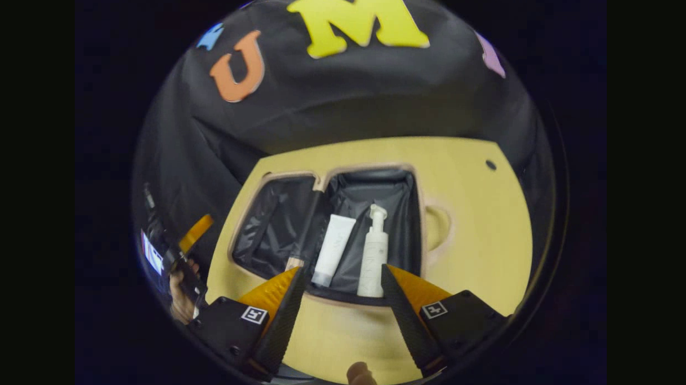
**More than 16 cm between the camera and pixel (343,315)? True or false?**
True

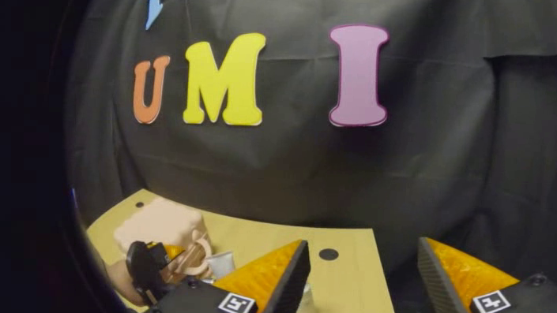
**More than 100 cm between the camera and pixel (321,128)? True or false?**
False

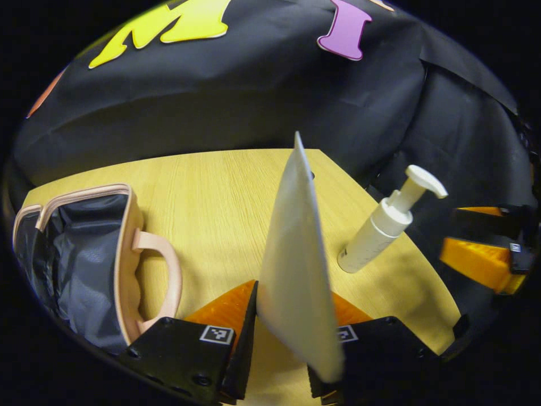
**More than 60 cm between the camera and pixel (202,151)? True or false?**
False

